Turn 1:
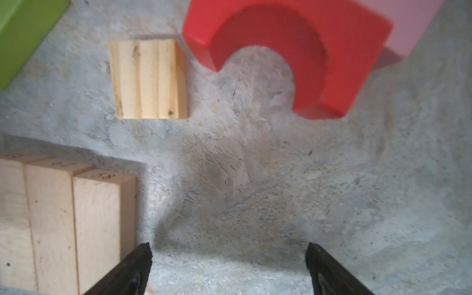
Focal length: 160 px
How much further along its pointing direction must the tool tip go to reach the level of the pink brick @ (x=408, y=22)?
1.4cm
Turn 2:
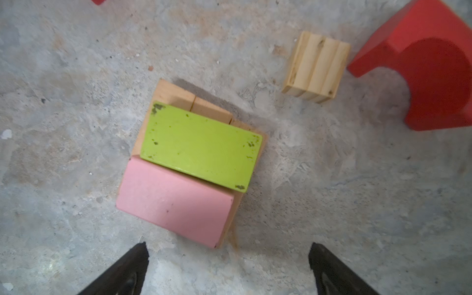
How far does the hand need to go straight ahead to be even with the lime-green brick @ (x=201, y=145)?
1.9cm
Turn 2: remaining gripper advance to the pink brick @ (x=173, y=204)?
0.9cm
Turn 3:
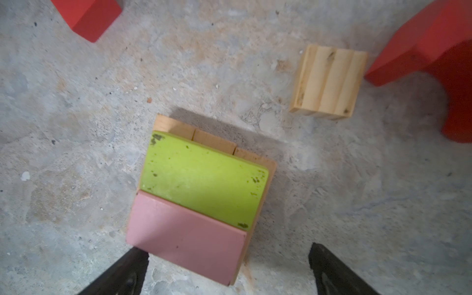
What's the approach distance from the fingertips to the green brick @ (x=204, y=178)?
0.6cm
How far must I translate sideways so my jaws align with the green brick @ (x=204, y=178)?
Left 1.0cm
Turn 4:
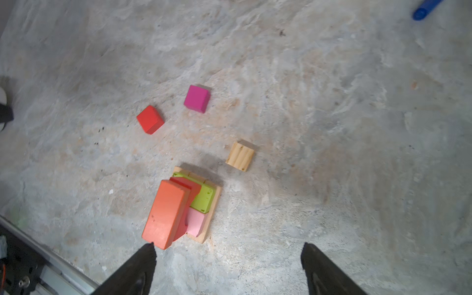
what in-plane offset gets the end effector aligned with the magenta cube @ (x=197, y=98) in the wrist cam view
Left 4.2cm; up 5.2cm
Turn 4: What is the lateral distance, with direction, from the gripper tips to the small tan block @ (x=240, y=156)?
Right 1.9cm
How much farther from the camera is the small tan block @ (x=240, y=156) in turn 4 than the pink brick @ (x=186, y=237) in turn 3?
13.8cm
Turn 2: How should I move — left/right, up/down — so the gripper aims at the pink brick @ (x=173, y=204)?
Left 2.8cm; up 2.7cm
